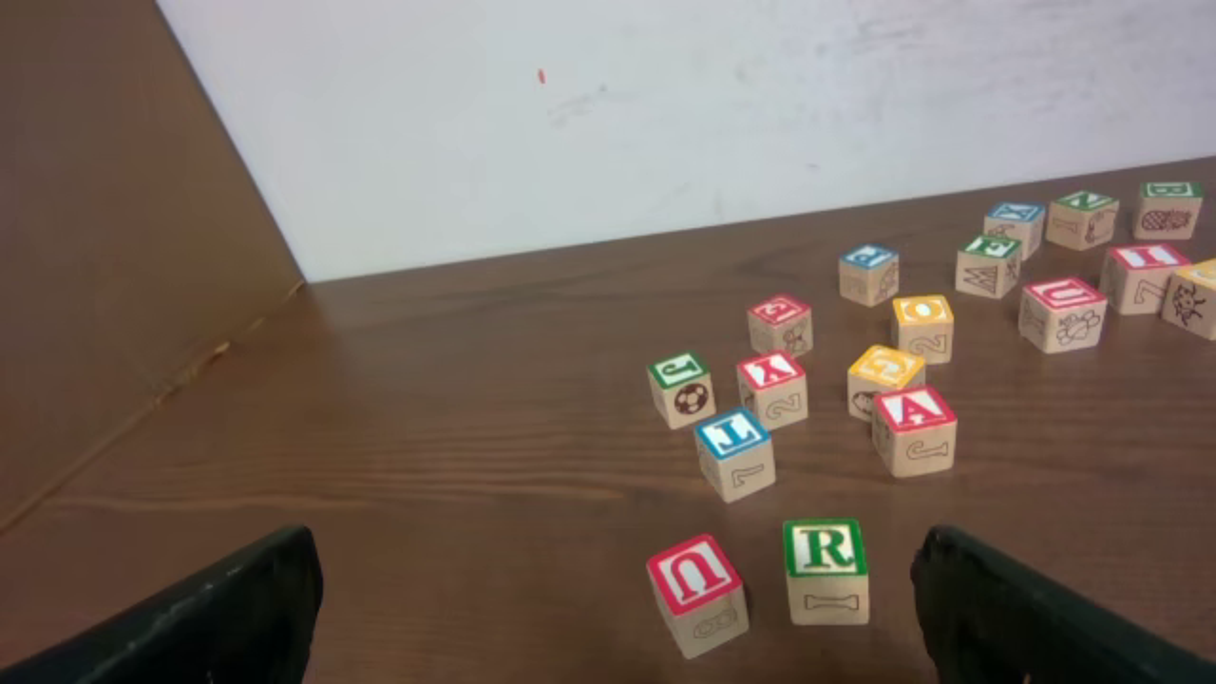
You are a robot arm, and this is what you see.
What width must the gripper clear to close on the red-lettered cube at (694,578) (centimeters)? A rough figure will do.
3

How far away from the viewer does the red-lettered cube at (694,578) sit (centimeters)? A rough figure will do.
24

